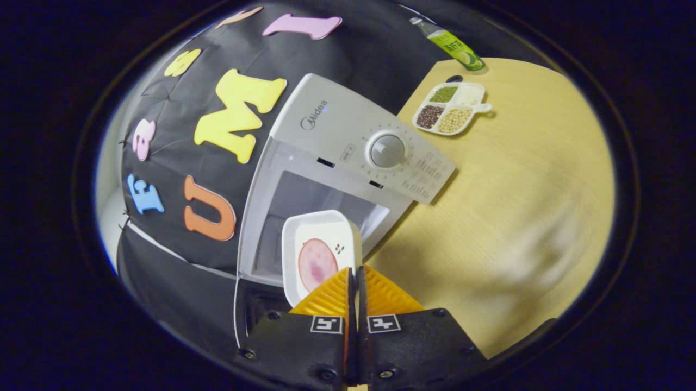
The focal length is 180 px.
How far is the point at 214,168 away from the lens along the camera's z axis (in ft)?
1.59

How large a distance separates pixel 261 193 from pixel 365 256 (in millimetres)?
245

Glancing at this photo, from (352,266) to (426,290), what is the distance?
5.97 inches

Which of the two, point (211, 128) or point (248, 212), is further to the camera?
point (211, 128)

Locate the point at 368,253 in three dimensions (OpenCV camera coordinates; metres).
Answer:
(0.037, 0.124, 0.344)

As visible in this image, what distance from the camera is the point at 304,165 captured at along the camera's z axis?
0.19 metres

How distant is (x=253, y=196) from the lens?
19.5 centimetres

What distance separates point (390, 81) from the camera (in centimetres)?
46.0

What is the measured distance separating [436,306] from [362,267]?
153mm

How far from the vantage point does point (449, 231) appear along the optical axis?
212 millimetres

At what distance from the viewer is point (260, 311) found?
234 millimetres

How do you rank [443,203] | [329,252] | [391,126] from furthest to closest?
1. [443,203]
2. [329,252]
3. [391,126]

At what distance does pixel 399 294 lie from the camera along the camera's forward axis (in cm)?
9.5

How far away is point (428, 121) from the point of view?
0.30 m

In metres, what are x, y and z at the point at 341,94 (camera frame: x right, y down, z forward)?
(-0.008, -0.108, 0.131)

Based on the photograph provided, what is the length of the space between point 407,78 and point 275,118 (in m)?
0.50

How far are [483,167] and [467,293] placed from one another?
0.19 m

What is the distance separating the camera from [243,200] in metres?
0.58

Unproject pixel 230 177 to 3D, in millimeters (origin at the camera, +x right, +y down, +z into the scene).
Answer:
(-434, -95, 521)

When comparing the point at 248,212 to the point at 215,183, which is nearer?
the point at 248,212

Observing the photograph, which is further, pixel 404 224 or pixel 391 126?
pixel 404 224

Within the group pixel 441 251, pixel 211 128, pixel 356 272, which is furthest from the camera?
pixel 211 128

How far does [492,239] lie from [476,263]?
3.8cm
